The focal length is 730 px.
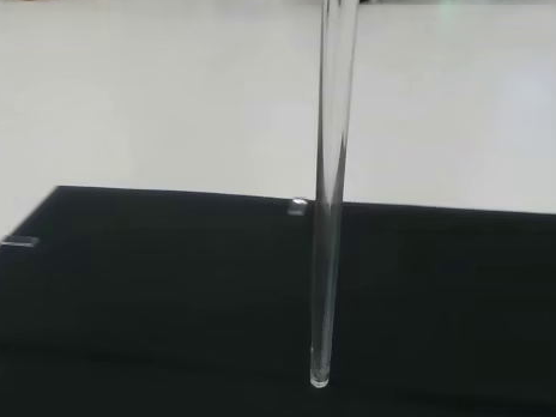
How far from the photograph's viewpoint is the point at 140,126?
283.9 centimetres

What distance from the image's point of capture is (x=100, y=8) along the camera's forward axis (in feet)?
14.52

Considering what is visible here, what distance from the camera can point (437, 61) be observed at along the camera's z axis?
342.6 cm

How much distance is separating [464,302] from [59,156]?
2106 mm

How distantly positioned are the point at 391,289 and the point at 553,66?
2.85 metres

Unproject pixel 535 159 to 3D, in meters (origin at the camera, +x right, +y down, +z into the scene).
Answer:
(0.859, -0.162, 2.509)

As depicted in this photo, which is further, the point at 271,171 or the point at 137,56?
the point at 137,56

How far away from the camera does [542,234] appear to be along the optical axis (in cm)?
87.8

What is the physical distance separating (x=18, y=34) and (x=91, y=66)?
78.3 cm

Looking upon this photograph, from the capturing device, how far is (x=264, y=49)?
365.8cm

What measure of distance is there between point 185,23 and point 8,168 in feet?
6.13

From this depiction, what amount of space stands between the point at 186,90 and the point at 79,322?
2521mm

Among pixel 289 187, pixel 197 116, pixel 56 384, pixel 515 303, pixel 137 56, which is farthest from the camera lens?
pixel 137 56

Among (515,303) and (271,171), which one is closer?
(515,303)

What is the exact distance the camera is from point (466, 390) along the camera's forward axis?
65.0cm

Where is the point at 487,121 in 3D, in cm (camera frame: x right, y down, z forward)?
(78.3, -32.6, 280.1)

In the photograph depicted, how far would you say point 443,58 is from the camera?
3475 millimetres

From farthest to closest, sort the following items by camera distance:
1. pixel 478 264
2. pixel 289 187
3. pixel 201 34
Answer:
pixel 201 34
pixel 289 187
pixel 478 264

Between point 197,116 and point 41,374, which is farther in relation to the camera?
point 197,116

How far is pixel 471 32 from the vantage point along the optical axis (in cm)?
380.2

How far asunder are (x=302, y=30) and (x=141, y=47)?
0.86m

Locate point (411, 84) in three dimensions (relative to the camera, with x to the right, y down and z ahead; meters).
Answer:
(0.572, -0.533, 3.183)

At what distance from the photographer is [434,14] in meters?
4.11
